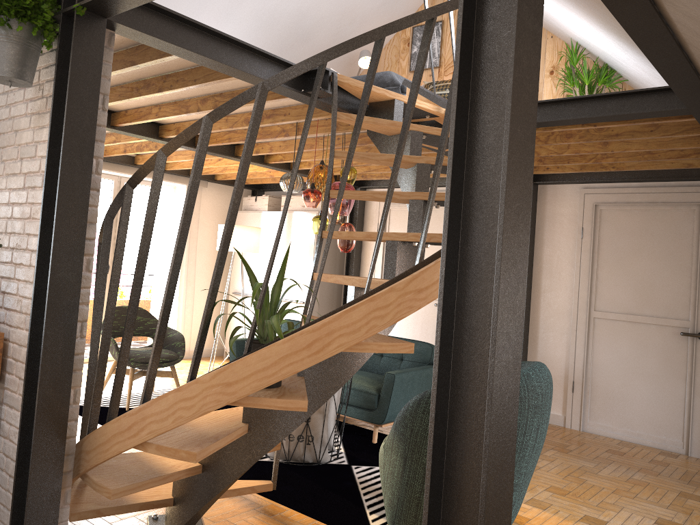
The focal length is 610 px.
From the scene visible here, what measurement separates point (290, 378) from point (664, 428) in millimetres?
4136

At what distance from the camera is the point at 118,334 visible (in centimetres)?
568

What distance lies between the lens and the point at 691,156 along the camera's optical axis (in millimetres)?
4517

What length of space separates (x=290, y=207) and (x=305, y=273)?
2.96ft

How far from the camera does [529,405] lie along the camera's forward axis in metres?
2.90

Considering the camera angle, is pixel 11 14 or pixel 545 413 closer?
pixel 11 14

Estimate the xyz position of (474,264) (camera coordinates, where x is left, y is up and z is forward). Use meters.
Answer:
(-0.27, -0.06, 1.30)

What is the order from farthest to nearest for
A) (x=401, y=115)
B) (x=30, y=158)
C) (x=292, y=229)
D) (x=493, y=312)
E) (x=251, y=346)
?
(x=292, y=229) → (x=401, y=115) → (x=30, y=158) → (x=251, y=346) → (x=493, y=312)

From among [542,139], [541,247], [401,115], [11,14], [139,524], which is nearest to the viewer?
[11,14]

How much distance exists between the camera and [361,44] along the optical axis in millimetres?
2347

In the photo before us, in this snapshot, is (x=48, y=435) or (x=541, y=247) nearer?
(x=48, y=435)

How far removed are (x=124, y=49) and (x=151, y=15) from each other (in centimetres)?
71

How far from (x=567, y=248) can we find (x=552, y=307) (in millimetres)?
604

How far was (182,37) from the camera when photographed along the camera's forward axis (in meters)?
2.91

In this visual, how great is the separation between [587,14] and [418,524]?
2893 mm

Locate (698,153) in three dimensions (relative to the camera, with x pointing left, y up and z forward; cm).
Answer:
(-258, 62, 449)

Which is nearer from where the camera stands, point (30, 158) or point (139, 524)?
point (30, 158)

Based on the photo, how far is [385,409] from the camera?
469cm

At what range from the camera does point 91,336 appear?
2.81 m

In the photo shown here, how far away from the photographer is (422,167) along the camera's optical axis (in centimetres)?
334

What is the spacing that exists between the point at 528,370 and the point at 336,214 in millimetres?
1368

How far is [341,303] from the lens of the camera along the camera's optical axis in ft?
25.2

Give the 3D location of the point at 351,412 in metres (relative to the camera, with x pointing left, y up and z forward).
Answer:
(-0.01, -1.42, 4.89)
